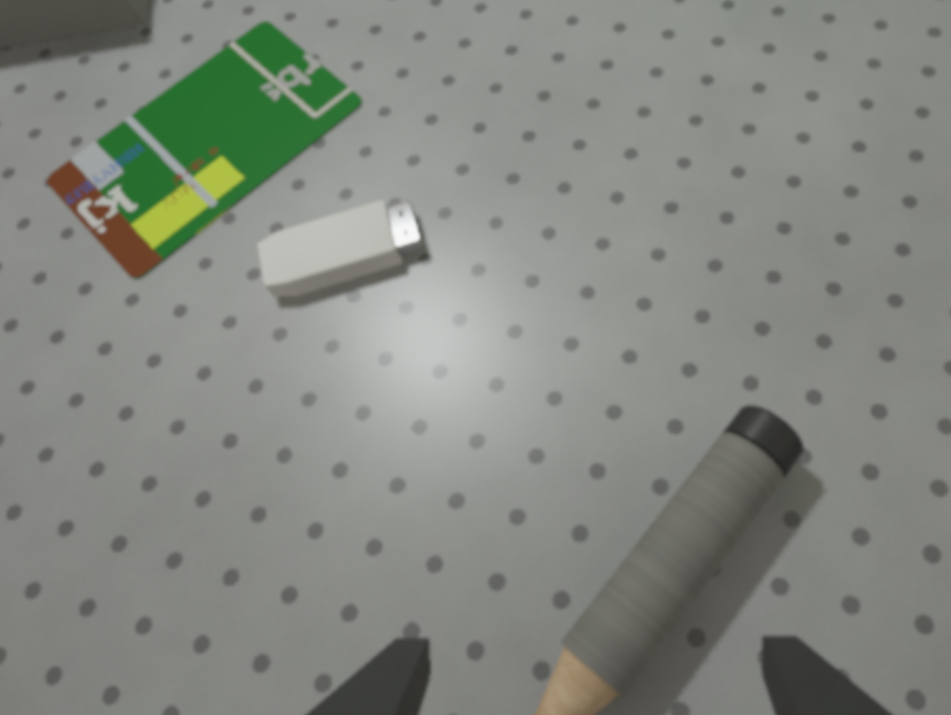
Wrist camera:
**Right or left: which way to slide the gripper toward the plug? Reply in plain English.**
Relative to the end effector, the plug falls on the left.

**Right or left: which way to slide the gripper toward the marker? Reply in plain English.**
Relative to the end effector, the marker falls on the right.

**Right or left: which way to slide the gripper toward the card? Reply in plain English.**
Relative to the end effector, the card falls on the left.

**Right or left: which way to slide the gripper toward pixel [248, 455]? Reply in plain English.**
Relative to the end effector, pixel [248, 455] falls on the left.

**whats the distance gripper tips -> pixel [590, 633]
Reply in plain English.**
The gap between the jaw tips and pixel [590, 633] is about 2.8 centimetres.

**According to the camera on the gripper, do we move up or down to point at the plug? Reply in plain English.**
In the wrist camera frame, the gripper points at the plug by going up.

**How much farther forward along the tool axis is the card than the fingertips? Reply in plain English.**
In the pointing direction, the distance still to close between the jaws and the card is 12.9 centimetres.

**What's the end-effector-frame vertical offset between the gripper's line and the card? Reply in plain English.**
To line the gripper up with the card in its own frame, it must move 9.2 centimetres up.

